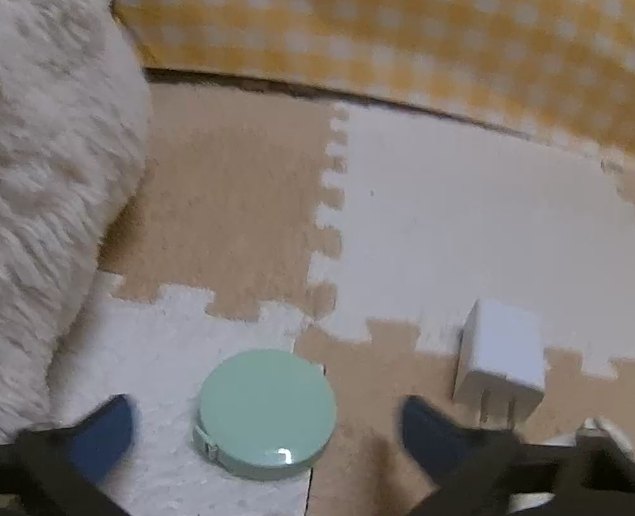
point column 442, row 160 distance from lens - 14.5 inches
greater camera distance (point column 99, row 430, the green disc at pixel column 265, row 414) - The green disc at pixel column 265, row 414
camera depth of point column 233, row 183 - 11.7 inches
